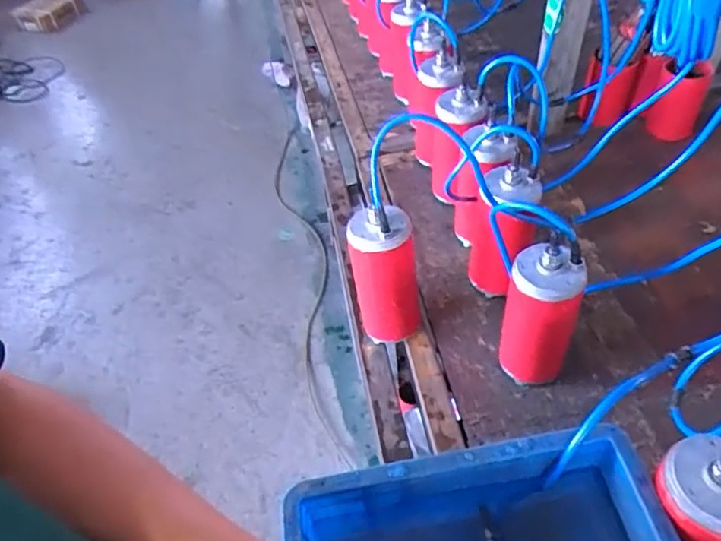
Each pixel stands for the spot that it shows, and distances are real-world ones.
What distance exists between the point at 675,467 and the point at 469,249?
1.449ft

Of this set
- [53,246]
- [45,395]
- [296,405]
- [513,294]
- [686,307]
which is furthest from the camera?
[53,246]

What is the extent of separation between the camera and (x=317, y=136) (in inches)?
42.11

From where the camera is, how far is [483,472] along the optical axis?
48.7cm

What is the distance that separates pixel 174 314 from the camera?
181.8 centimetres

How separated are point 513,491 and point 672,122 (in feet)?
2.40

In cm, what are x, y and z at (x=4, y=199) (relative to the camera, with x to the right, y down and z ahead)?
(-138.6, -27.7, 228.1)

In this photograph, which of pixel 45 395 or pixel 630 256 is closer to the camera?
pixel 45 395

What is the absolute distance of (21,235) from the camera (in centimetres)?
216.0

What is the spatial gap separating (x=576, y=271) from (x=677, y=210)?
0.39 m

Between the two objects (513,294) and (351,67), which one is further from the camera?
(351,67)

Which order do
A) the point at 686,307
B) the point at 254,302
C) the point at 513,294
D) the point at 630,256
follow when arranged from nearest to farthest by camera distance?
the point at 513,294 → the point at 686,307 → the point at 630,256 → the point at 254,302

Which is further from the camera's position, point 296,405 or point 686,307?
point 296,405

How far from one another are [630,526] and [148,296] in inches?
65.67

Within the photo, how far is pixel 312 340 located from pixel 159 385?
463 millimetres

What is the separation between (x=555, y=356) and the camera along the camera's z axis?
64.5 cm

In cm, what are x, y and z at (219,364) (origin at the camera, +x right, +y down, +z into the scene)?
(-41.0, 27.5, 168.5)

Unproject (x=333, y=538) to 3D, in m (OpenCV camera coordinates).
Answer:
(-0.024, 0.248, 0.528)

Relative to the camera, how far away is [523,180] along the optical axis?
662 mm

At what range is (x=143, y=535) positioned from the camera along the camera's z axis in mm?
345

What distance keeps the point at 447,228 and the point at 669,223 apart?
32.9cm

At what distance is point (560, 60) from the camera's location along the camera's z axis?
0.86 metres

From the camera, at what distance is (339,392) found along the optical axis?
1580 mm
